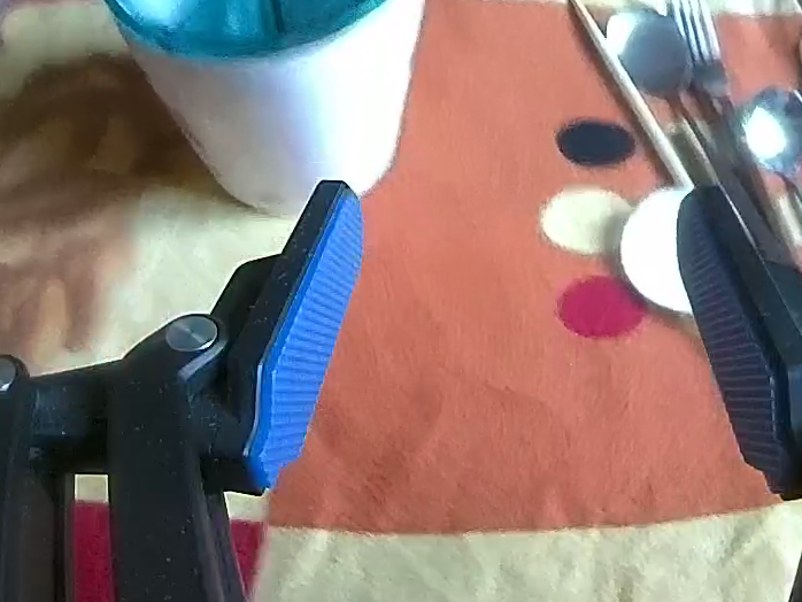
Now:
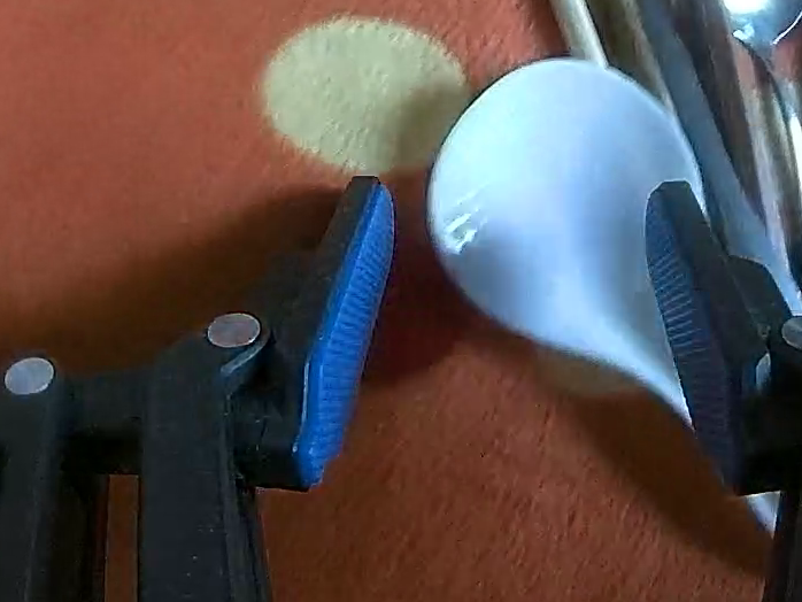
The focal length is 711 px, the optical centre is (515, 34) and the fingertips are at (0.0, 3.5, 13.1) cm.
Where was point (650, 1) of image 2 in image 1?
[719, 162]
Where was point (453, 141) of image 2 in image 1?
[625, 232]
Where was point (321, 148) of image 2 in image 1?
[572, 245]
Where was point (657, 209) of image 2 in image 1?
[697, 216]
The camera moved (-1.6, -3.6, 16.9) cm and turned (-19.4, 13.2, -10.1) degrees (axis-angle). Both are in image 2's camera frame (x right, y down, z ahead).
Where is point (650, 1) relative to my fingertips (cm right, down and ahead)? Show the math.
Match in image 1: (719, 162)
Lens distortion: small
Without the rotation = (719, 162) rotated by (19.4, -13.2, 10.1) degrees = (545, -63)
Disparity in x = 545 − 650 = -105 px
Pixels from centre = 545 − 515 = 30 px
Depth = (focal length × move right − pixels from centre × move ahead) ÷ disparity = (711 × (-1.6) − 30 × 16.9) ÷ (-105) = (-1137.6 − 507) ÷ (-105) = -1644.6 ÷ (-105) = 15.7 cm
Right of the camera = (x − centre x) × depth ÷ focal length = (650 − 515) × 15.7 ÷ 711 = 3.0 cm
Down from the camera = (y − centre y) × depth ÷ focal length = (1 − 34) × 15.7 ÷ 711 = -0.7 cm
Offset = (right, down, depth) − fingertips = (3.0, -0.7, 15.7) − (0.0, 3.5, 13.1) = (3.0, -4.2, 2.6) cm
Is that point where the fingertips would close? no
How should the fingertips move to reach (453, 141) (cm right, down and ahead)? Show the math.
Match in image 1: (625, 232)
Lens distortion: too large to triangulate
Depth ≈ 13.0 cm
Right of the camera = (x − centre x) × depth ÷ focal length = (453 − 515) × 13.0 ÷ 711 = -1.1 cm
Down from the camera = (y − centre y) × depth ÷ focal length = (141 − 34) × 13.0 ÷ 711 = 2.0 cm
Offset = (right, down, depth) − fingertips = (-1.1, 2.0, 13.0) − (0.0, 3.5, 13.1) = (-1.1, -1.5, -0.1) cm
Is that point where the fingertips would close? maybe
